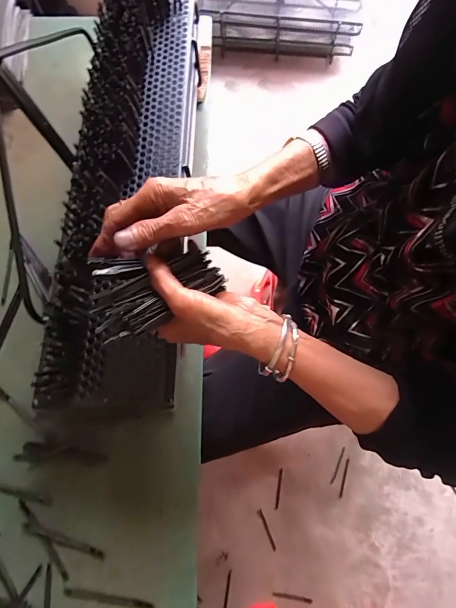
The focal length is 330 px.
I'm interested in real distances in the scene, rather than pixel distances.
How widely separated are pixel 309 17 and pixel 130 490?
1599mm

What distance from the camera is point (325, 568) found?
2.999 feet

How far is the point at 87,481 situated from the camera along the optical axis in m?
0.433

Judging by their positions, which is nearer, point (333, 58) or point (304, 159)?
point (304, 159)

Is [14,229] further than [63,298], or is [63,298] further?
[14,229]

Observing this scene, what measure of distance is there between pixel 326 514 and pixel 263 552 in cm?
19.7

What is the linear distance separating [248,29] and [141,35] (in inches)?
43.59

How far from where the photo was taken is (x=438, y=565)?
90.9 cm

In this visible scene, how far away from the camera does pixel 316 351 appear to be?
32.0 centimetres

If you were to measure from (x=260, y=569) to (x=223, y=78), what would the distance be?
5.555ft

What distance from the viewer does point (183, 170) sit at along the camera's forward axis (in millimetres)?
441

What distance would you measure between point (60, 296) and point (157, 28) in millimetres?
425

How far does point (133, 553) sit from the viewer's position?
0.415 meters

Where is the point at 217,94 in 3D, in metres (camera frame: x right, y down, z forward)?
(-0.041, -0.882, 1.365)

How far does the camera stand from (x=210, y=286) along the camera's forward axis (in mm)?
333

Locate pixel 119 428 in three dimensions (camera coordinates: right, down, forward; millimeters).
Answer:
(-136, 157, 440)

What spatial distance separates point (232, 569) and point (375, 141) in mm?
1053

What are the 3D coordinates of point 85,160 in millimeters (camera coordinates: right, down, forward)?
(-169, -173, 399)

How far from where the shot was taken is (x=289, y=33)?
1253 millimetres

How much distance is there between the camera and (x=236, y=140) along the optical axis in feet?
4.953

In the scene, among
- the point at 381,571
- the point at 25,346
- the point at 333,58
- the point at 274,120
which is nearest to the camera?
the point at 25,346

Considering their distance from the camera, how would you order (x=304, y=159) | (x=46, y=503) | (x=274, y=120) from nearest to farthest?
(x=304, y=159)
(x=46, y=503)
(x=274, y=120)

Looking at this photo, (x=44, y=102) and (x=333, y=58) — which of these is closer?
(x=44, y=102)
